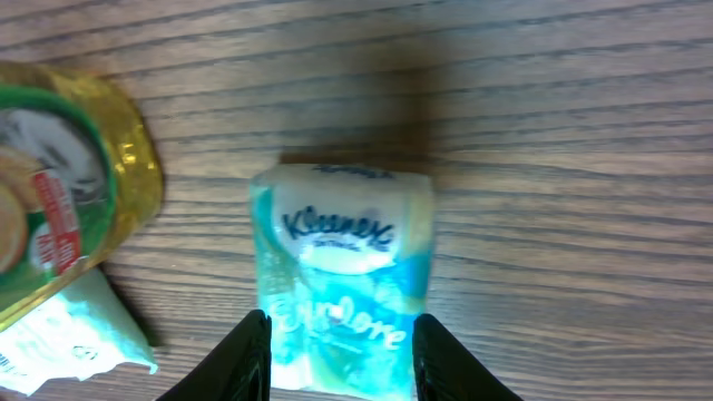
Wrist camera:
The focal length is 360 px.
[request] How far from the camera would you say the spot at (191,109) is, in cm? Tell me briefly.
[reply] The z-distance from the camera to the spot at (191,109) is 11.9 cm.
[request] How far from the camera would you say the spot at (201,372) is, in cm? Tell me briefly.
[reply] The z-distance from the camera to the spot at (201,372) is 6.3 cm.
[request] How far from the camera would you say the spot at (143,374) is, in cm? Tell me briefly.
[reply] The z-distance from the camera to the spot at (143,374) is 17.0 cm.
[request] How far from the camera would you say the spot at (598,352) is, in cm? Tell me briefly.
[reply] The z-distance from the camera to the spot at (598,352) is 13.5 cm.
[request] How far from the camera would you say the spot at (104,297) is, in cm? Tell me briefly.
[reply] The z-distance from the camera to the spot at (104,297) is 14.3 cm.
[request] How far from the camera would you say the spot at (609,213) is, in cm? Tell me briefly.
[reply] The z-distance from the camera to the spot at (609,213) is 11.6 cm.
